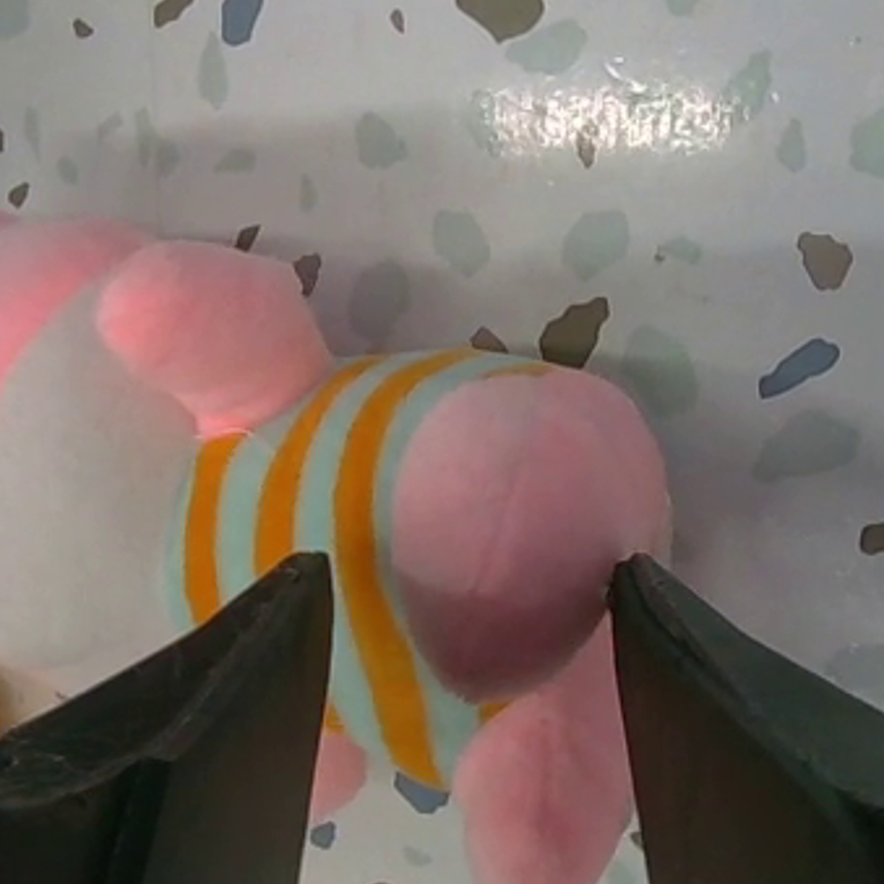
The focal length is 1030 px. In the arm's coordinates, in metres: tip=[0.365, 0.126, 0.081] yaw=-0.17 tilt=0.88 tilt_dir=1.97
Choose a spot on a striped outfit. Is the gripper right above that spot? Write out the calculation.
Striped outfit: at (303, 483)
Spot straight below the gripper: (467, 572)
Gap right in the image ≈ -0.032 m
Gap up in the image ≈ 0.010 m
Image right, in the arm's axes = (cos(yaw), sin(yaw)) = (cos(-0.17), sin(-0.17)) = (0.986, -0.169)
Image up, in the arm's axes = (-sin(yaw), cos(yaw)) = (0.169, 0.986)
Move = gap right * image right + gap up * image up = -0.032 * (0.986, -0.169) + 0.010 * (0.169, 0.986) = (-0.030, 0.015) m
New position = tip + move = (0.365, 0.126) + (-0.030, 0.015) = (0.335, 0.141) m
Distance to move = sqrt((-0.030)^2 + 0.015^2) = 0.034 m
Lined up (within 0.02 m)? 0.034 >= 0.02, so no
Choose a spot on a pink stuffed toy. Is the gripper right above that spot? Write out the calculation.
Pink stuffed toy: at (118, 421)
Spot straight below the gripper: (467, 572)
Gap right in the image ≈ -0.068 m
Gap up in the image ≈ 0.018 m
Image right, in the arm's axes = (cos(yaw), sin(yaw)) = (cos(-0.17), sin(-0.17)) = (0.986, -0.169)
Image up, in the arm's axes = (-sin(yaw), cos(yaw)) = (0.169, 0.986)
Move = gap right * image right + gap up * image up = -0.068 * (0.986, -0.169) + 0.018 * (0.169, 0.986) = (-0.064, 0.029) m
New position = tip + move = (0.365, 0.126) + (-0.064, 0.029) = (0.301, 0.155) m
Distance to move = sqrt((-0.064)^2 + 0.029^2) = 0.070 m
Lined up (within 0.02 m)? 0.070 >= 0.02, so no
